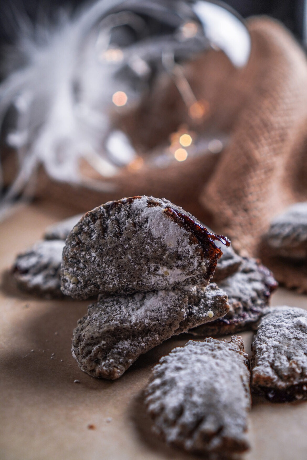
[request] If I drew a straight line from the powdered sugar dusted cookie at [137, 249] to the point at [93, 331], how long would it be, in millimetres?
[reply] 39 millimetres
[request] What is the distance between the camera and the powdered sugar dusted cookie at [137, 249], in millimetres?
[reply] 227 millimetres
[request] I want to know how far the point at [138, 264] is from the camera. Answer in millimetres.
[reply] 229 millimetres
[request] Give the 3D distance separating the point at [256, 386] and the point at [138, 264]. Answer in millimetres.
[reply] 67 millimetres
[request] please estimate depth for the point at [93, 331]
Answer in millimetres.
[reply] 229 millimetres
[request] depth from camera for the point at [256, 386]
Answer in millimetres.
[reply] 216 millimetres
